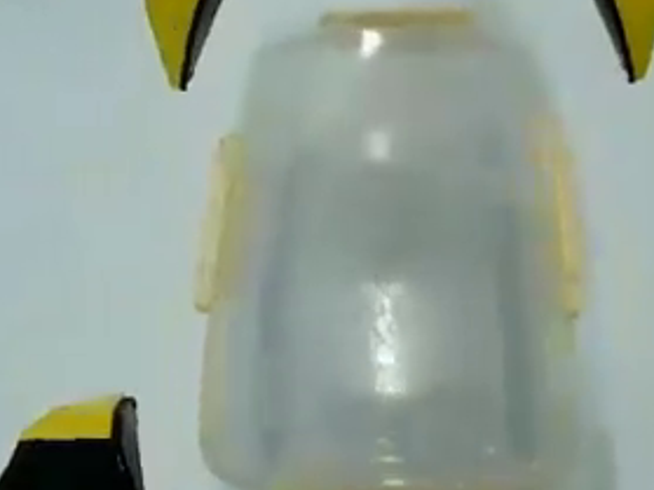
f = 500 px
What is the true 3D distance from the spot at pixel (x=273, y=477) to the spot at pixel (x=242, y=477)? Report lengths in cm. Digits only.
1.3

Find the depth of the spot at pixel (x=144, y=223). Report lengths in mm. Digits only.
242

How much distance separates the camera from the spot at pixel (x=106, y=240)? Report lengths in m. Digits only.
0.241

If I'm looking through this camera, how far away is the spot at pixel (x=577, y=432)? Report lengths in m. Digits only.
0.180

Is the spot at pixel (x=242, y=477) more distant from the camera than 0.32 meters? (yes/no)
no

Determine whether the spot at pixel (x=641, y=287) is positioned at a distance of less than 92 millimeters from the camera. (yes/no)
no

